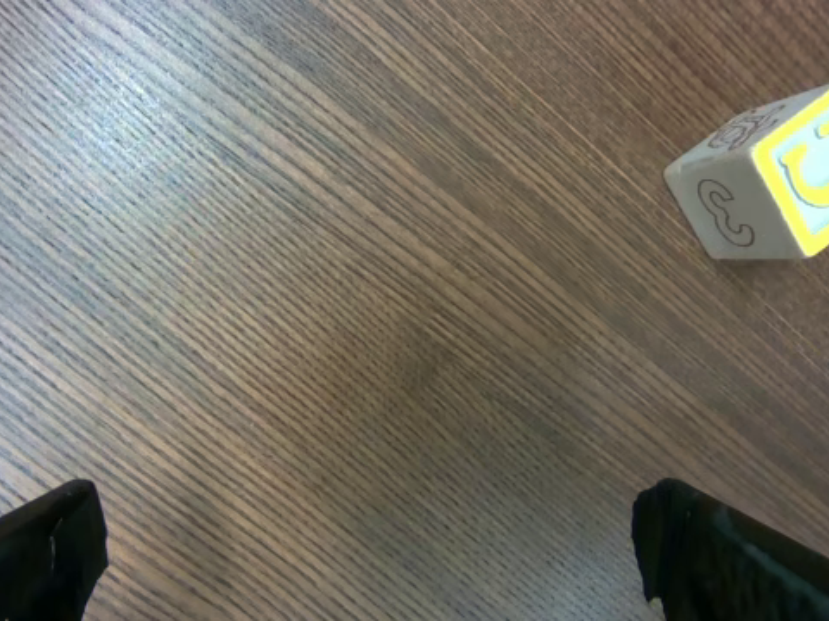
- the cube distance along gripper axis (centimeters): 5.5
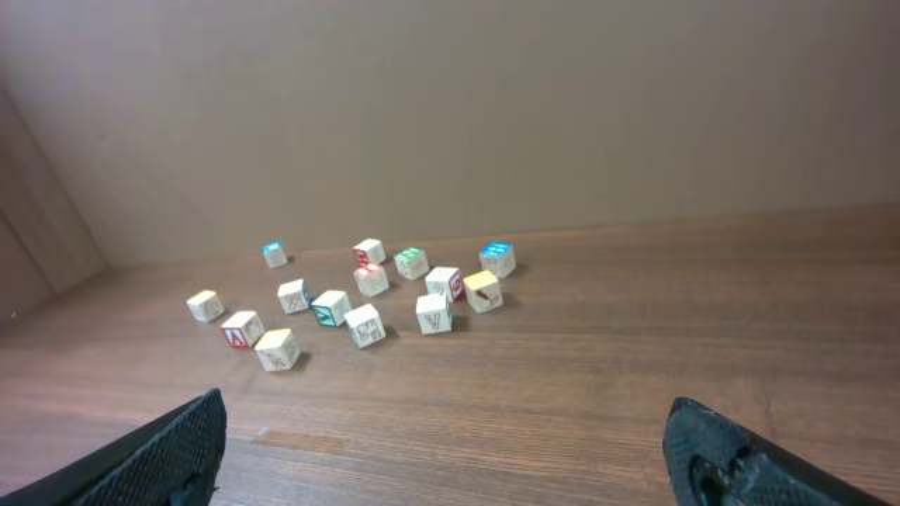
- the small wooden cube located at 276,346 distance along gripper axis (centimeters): 29.7
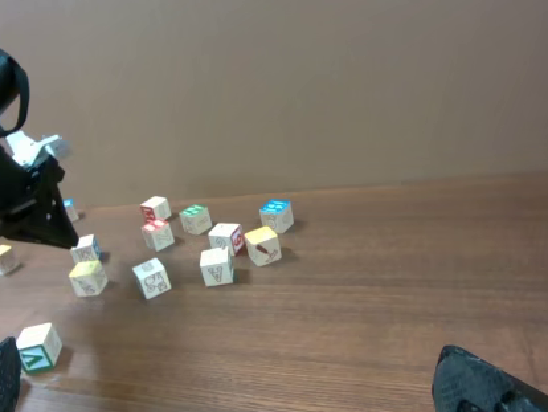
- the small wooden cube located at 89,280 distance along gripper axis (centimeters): 33.8
